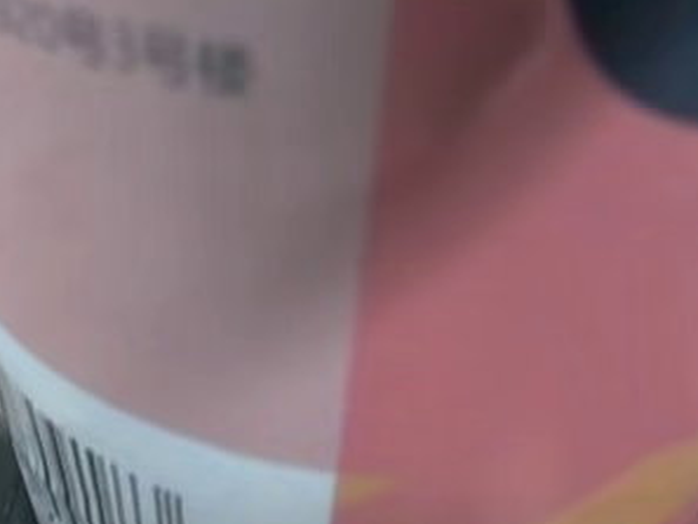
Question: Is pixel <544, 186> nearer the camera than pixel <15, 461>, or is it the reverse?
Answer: pixel <544, 186>

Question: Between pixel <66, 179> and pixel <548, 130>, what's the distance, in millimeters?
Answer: 23

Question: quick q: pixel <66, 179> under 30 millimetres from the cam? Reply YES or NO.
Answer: NO

